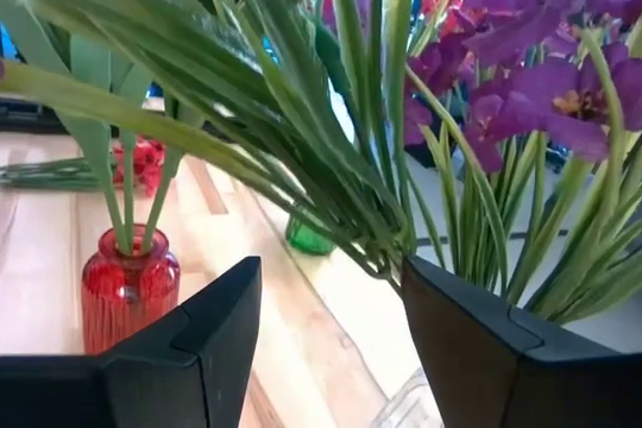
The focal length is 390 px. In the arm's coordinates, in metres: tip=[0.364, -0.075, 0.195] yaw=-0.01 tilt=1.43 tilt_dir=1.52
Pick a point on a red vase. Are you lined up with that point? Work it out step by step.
Red vase: pixel (131, 283)
Where the gripper would land if lowered vertically: below the image
Error right in the image ~ -0.084 m
Error up in the image ~ 0.075 m
Image right, in the arm's axes = (cos(yaw), sin(yaw)) = (cos(-0.01), sin(-0.01)) = (1.000, -0.010)
Image up, in the arm's axes = (-sin(yaw), cos(yaw)) = (0.010, 1.000)
Move = error right * image right + error up * image up = -0.084 * (1.000, -0.010) + 0.075 * (0.010, 1.000) = (-0.083, 0.076) m
Target = tip + move = (0.364, -0.075) + (-0.083, 0.076) = (0.281, 0.001) m
Distance to move = sqrt((-0.083)**2 + 0.076**2) = 0.113 m
Lined up (within 0.02 m)? 0.113 >= 0.02, so no
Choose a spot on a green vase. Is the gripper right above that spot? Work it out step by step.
Green vase: pixel (315, 247)
Where the gripper would land if lowered vertically: below the image
Error right in the image ~ 0.049 m
Error up in the image ~ 0.288 m
Image right, in the arm's axes = (cos(yaw), sin(yaw)) = (cos(-0.01), sin(-0.01)) = (1.000, -0.010)
Image up, in the arm's axes = (-sin(yaw), cos(yaw)) = (0.010, 1.000)
Move = error right * image right + error up * image up = 0.049 * (1.000, -0.010) + 0.288 * (0.010, 1.000) = (0.052, 0.288) m
Target = tip + move = (0.364, -0.075) + (0.052, 0.288) = (0.416, 0.213) m
Distance to move = sqrt(0.052**2 + 0.288**2) = 0.293 m
Lined up (within 0.02 m)? 0.293 >= 0.02, so no
